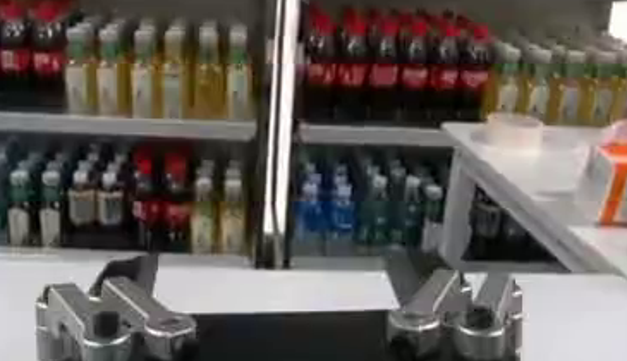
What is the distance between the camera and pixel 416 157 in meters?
1.540

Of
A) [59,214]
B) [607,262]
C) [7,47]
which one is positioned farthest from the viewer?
[59,214]

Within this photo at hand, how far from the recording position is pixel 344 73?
1280mm

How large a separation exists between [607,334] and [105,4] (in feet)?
4.518

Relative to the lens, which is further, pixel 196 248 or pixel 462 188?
pixel 196 248

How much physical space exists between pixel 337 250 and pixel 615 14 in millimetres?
1053

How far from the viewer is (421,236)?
142.0cm

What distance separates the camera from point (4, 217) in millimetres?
1293

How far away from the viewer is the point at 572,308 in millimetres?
562

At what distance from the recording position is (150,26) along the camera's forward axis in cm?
123.9

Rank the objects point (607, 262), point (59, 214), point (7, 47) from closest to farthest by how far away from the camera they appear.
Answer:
point (607, 262), point (7, 47), point (59, 214)

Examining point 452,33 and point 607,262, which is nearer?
point 607,262

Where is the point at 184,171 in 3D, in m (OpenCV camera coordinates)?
(-0.304, -0.023, 1.313)

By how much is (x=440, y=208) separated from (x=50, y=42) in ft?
3.208

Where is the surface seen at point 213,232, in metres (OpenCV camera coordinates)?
(-0.241, 0.124, 1.356)

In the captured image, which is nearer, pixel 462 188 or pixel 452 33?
pixel 462 188

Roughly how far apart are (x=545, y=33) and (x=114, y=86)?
113.9cm

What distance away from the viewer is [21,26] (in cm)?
116.9

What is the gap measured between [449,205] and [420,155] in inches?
13.98

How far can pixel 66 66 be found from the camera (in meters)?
1.201

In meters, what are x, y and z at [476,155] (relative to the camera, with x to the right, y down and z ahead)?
(0.277, -0.044, 1.002)

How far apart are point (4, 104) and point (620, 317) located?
47.70 inches

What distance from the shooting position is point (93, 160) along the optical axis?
1378 mm
